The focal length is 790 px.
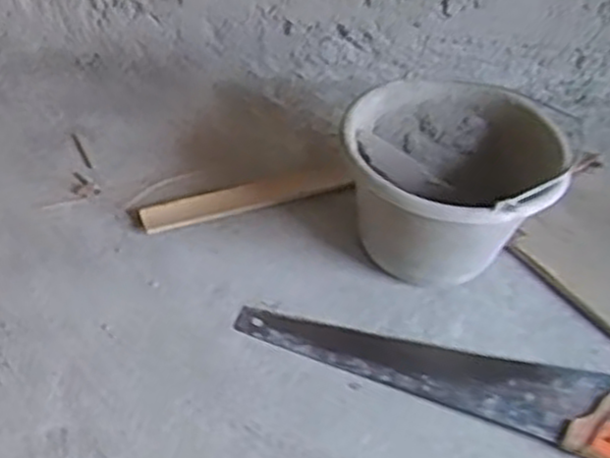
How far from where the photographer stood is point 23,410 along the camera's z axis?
2.541 ft

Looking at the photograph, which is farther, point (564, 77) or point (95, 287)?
point (564, 77)

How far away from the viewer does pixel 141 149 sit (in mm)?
1043

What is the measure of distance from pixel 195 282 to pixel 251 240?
96 millimetres

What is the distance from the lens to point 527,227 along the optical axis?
98.7 centimetres

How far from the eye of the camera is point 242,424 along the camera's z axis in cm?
79.3

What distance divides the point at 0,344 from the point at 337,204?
1.455 ft

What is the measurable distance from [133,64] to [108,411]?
559 mm

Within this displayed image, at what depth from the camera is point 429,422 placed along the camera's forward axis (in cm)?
82.2

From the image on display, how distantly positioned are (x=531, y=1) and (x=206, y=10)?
1.395 ft

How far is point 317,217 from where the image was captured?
999 millimetres

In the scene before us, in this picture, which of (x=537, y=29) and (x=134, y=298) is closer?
(x=134, y=298)

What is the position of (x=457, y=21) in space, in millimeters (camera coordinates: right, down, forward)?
(199, -274, 1084)

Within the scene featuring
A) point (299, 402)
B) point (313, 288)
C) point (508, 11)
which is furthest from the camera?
point (508, 11)

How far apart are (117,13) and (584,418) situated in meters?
0.786

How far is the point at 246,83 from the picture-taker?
1147mm

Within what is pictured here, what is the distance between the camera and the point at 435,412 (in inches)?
32.68

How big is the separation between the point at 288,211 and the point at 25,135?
376mm

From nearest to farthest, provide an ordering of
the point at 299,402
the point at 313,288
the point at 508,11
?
the point at 299,402 < the point at 313,288 < the point at 508,11

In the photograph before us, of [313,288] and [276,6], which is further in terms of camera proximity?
[276,6]

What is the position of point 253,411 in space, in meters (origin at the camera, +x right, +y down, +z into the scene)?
(-0.053, 0.189, 0.804)

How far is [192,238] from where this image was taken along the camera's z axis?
3.141 ft

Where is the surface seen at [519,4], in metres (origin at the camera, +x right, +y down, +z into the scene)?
(0.273, -0.288, 1.066)
